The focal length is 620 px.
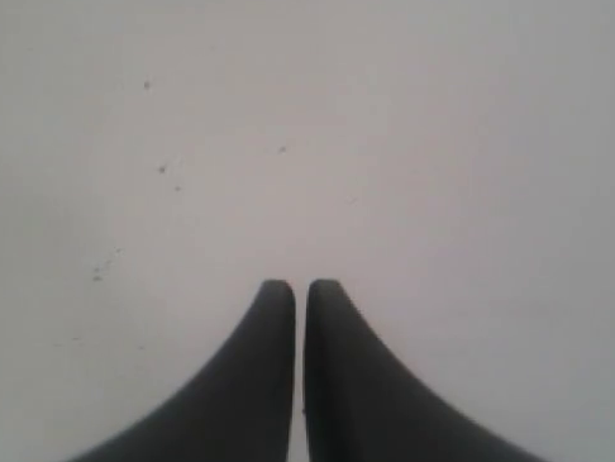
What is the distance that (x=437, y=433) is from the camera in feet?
0.222

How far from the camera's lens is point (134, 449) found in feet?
0.206

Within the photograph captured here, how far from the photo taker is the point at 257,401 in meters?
0.075

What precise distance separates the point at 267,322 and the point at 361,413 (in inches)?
1.17

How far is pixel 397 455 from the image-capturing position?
62 mm

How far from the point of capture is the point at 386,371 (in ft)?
0.276

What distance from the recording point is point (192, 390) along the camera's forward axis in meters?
0.077

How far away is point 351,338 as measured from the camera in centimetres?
9.3

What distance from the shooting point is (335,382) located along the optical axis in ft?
0.269

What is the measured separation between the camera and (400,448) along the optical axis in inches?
2.50

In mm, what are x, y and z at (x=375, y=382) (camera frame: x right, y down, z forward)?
(9, 19, 80)

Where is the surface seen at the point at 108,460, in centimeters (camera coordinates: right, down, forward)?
(-1.9, 2.1, 6.1)

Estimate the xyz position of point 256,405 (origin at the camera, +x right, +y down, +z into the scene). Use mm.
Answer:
(-6, 20, 74)
